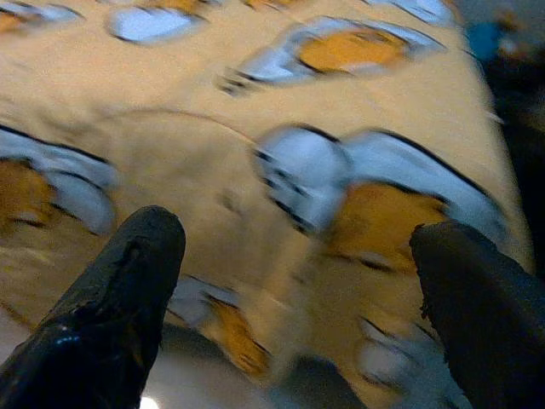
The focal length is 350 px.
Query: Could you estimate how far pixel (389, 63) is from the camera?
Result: 40.9 centimetres from the camera.
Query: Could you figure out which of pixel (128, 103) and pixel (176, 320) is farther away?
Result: Pixel (176, 320) is farther.
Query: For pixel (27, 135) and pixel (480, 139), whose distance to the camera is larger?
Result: Probably pixel (27, 135).
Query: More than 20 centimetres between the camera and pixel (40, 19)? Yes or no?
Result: Yes.
